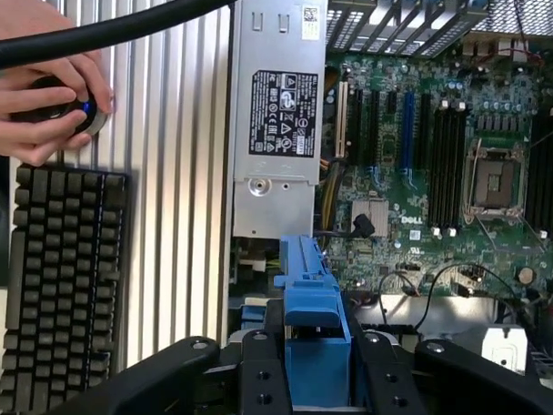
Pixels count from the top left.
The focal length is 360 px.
Which is farther from the spot the photo was taken from, the black keyboard at 63,281 or the blue carrier at 310,309?
Answer:
black keyboard
i need the depth for pixel 317,19
Use centimetres. Digits only.
Answer:
27.3
how far is it pixel 216,140 to pixel 217,211
Use centimetres. Digits only.
Answer:
8.7
At what distance from the camera does pixel 511,197 appear, in centimetres? Digits only.
Answer:
43.7
